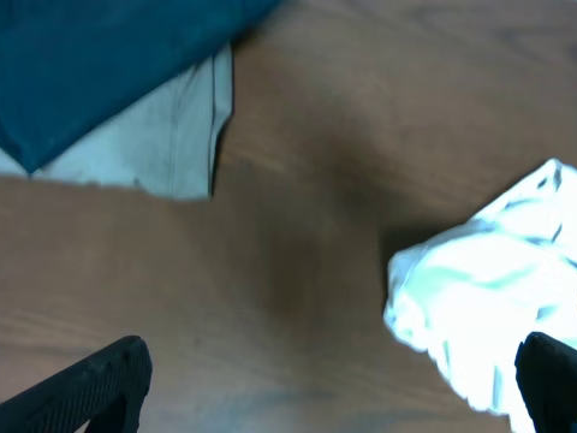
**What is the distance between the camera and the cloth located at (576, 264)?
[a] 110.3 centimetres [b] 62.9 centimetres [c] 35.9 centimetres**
c

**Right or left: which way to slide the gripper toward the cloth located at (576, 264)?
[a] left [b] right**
b

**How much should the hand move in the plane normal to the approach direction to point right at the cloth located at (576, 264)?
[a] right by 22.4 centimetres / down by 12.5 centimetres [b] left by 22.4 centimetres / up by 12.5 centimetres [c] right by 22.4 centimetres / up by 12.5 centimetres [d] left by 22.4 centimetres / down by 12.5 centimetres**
a

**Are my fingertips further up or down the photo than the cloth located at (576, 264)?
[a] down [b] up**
a

